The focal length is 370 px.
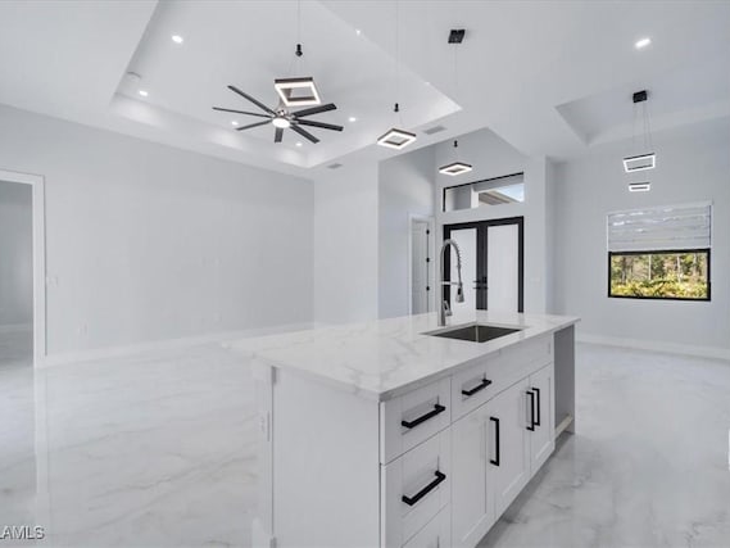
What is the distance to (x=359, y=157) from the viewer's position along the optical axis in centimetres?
650

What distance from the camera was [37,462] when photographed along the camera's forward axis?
92.5 inches

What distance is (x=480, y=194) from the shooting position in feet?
24.1

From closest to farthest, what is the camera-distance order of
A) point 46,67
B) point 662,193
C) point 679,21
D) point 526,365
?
point 526,365 → point 679,21 → point 46,67 → point 662,193

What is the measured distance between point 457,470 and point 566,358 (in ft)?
6.33

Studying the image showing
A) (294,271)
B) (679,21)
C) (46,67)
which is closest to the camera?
(679,21)

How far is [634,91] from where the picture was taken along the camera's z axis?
4.58 m

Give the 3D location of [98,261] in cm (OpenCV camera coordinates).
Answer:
(-372, -18, 512)

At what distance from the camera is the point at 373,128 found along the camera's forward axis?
586 cm

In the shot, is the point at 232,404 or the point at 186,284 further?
the point at 186,284

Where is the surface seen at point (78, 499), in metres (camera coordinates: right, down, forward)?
(-1.53, 1.21, 1.96)

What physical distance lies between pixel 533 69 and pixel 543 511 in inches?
146

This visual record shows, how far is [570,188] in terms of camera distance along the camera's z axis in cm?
646

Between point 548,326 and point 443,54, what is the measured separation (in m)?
2.60

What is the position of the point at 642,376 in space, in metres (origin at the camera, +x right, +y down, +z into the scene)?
(3.20, 1.19, 4.23)

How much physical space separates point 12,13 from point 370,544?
4377 millimetres

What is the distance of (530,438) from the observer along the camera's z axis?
1968 millimetres

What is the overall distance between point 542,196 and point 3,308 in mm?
10881

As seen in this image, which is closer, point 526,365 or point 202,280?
point 526,365

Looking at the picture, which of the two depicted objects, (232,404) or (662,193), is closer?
(232,404)

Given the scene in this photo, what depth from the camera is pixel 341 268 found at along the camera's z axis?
7352 mm

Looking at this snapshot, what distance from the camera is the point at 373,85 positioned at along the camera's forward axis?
15.1ft

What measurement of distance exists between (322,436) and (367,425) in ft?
0.78
